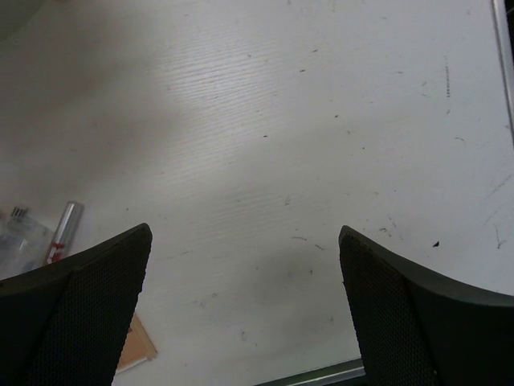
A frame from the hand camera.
Q1. Gripper needs to go left or right to reach the gloss tube?
A1. left

Q2. Give the along-axis distance from the fingertip plane to the gloss tube. Answer in inches. Leave out the unit.
A2. 3.1

